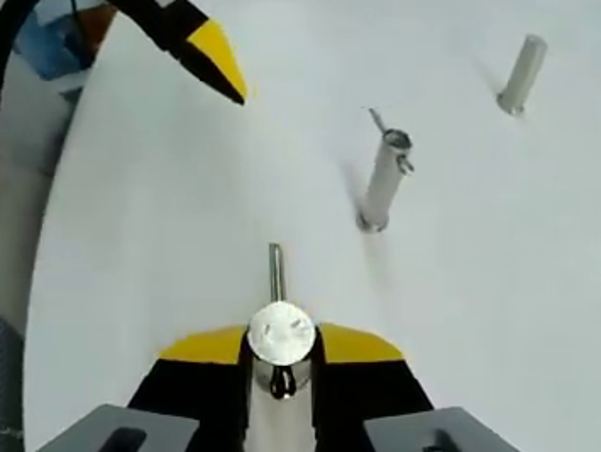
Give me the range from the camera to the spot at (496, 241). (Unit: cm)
18.6 centimetres
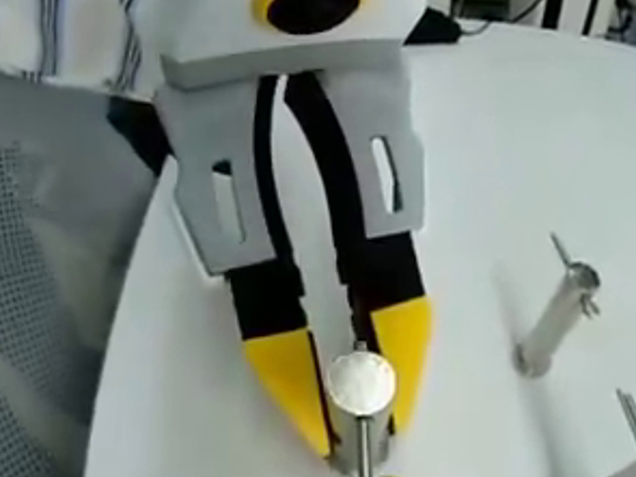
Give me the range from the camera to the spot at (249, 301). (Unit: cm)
14.2 centimetres
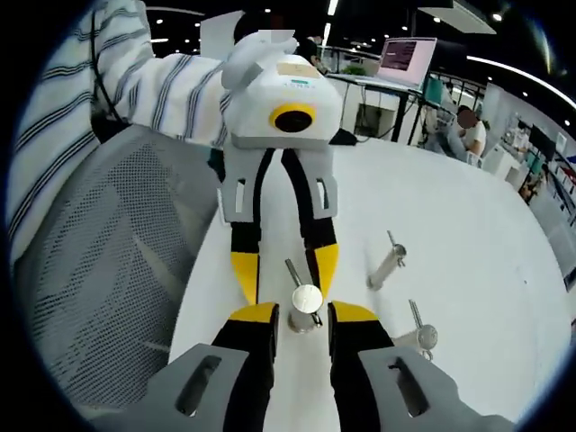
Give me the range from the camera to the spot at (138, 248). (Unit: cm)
14.8 centimetres
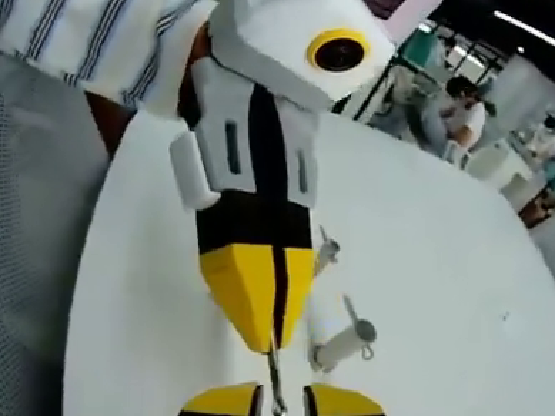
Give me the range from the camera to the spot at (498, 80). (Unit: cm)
405.3 centimetres
